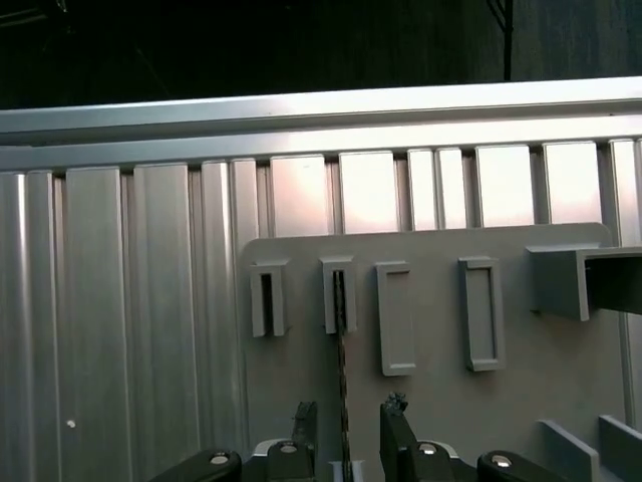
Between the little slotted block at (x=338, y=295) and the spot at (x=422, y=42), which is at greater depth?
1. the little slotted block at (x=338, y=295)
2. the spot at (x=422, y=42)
2.
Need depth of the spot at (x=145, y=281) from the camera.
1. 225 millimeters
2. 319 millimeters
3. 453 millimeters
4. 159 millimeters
1.
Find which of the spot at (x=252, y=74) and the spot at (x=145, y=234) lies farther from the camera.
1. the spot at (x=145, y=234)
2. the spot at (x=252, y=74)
2.
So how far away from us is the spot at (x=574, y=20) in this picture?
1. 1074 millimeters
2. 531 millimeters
1.
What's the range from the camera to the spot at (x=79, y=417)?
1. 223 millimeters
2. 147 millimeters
1.
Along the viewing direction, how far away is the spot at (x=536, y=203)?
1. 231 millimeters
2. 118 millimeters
1.
